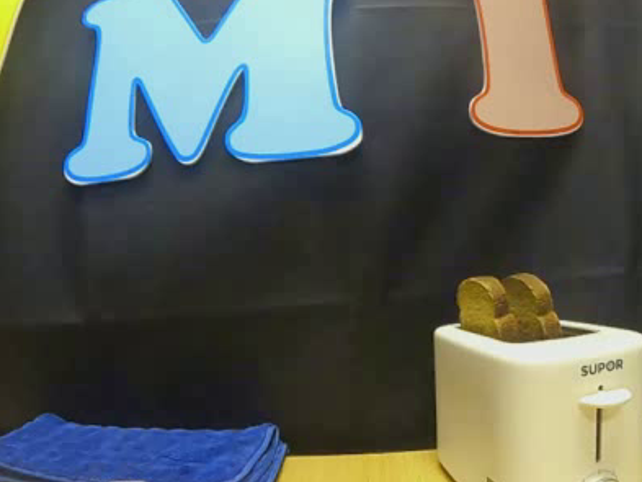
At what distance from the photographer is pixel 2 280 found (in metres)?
0.583

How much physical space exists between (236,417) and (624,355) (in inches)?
17.22

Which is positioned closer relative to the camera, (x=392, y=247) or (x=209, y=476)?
(x=209, y=476)

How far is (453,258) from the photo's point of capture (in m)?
0.574

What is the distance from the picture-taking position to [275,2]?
613 millimetres

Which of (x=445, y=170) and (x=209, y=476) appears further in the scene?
(x=445, y=170)

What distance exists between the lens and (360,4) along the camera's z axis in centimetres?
61.3

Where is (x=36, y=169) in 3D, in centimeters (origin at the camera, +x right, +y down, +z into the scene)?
(-36.3, -10.9, 58.7)

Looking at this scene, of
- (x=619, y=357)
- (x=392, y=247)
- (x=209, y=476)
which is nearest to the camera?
(x=619, y=357)

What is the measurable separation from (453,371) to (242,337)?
0.815ft

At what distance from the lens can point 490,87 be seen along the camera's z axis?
0.594 metres

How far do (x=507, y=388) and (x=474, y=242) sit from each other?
11.04 inches

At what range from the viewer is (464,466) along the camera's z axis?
1.295ft

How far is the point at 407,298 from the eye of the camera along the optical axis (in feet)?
1.866

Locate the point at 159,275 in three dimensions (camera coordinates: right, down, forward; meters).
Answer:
(-0.187, 0.042, 0.576)

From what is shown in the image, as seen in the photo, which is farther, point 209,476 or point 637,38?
point 637,38

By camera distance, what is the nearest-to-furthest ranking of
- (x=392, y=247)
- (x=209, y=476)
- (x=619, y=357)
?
(x=619, y=357), (x=209, y=476), (x=392, y=247)

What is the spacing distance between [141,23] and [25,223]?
32.8cm

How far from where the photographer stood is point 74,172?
0.582 metres

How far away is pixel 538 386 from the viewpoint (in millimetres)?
306

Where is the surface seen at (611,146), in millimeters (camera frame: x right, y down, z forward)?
(367, -145, 581)

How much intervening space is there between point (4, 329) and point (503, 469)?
0.611 meters

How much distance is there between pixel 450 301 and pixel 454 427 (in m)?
0.183
